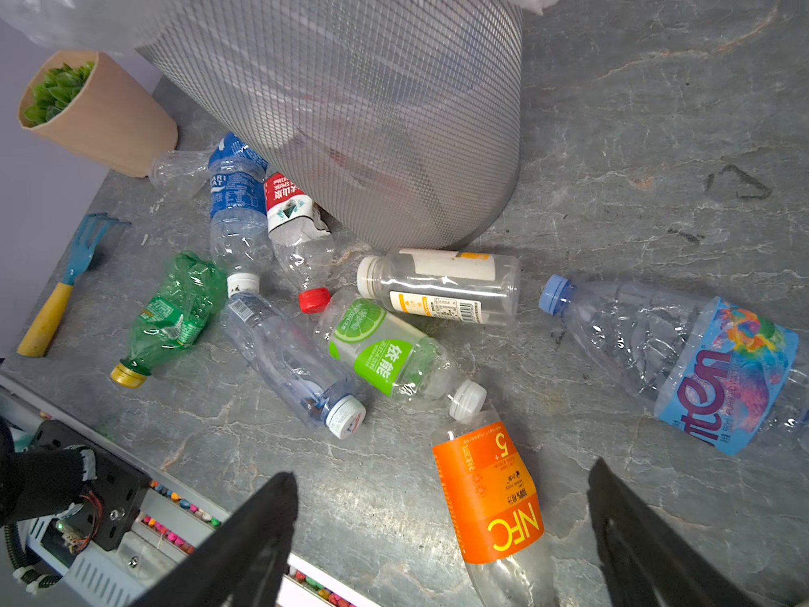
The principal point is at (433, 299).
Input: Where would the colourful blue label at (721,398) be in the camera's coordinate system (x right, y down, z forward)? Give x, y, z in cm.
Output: (18.4, 6.4, 22.8)
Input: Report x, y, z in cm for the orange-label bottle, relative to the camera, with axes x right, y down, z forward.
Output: (3.3, 12.8, 24.0)
